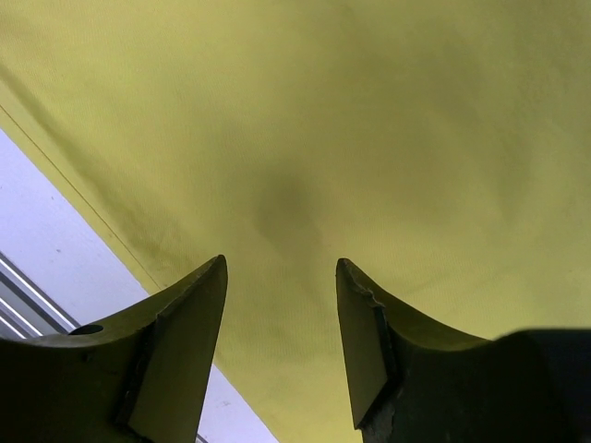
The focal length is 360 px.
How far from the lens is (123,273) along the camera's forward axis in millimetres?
228

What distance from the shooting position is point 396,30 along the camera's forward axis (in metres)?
0.140

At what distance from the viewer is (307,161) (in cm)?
17.2

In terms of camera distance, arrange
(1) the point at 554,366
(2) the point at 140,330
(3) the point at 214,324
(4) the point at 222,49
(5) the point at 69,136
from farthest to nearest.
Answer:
(5) the point at 69,136, (4) the point at 222,49, (3) the point at 214,324, (2) the point at 140,330, (1) the point at 554,366

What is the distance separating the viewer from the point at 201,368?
0.367 feet

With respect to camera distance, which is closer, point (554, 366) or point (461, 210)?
point (554, 366)

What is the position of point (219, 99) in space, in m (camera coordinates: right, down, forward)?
(-0.035, -0.059, 0.166)

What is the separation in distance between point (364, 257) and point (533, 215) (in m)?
0.080

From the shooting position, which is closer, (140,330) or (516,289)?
(140,330)

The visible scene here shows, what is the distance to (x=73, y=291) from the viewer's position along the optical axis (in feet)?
0.803

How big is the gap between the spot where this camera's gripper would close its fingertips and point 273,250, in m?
0.049

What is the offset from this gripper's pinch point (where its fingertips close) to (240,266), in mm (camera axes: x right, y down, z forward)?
(-25, 6, 58)

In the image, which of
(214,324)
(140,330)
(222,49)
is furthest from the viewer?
(222,49)

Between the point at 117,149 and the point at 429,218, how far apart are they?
0.532 feet

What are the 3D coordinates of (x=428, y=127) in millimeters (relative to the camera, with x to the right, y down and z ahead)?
(57, -43, 155)

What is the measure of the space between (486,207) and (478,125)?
3.9 centimetres

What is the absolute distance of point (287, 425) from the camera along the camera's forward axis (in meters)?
0.268

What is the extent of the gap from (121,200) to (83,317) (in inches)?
4.29

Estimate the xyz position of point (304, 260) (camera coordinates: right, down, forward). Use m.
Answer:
(0.005, 0.018, 0.198)

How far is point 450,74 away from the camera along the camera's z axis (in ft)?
0.472

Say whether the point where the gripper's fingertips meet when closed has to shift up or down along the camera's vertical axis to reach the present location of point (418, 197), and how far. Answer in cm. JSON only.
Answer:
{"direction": "up", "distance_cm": 3.0}

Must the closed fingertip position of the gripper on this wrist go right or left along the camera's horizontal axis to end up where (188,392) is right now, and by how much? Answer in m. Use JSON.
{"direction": "left", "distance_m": 0.023}

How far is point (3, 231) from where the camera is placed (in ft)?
0.758

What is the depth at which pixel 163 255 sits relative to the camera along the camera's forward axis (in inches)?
8.45

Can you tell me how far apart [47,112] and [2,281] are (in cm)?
14.7

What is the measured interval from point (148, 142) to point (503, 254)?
0.185 metres
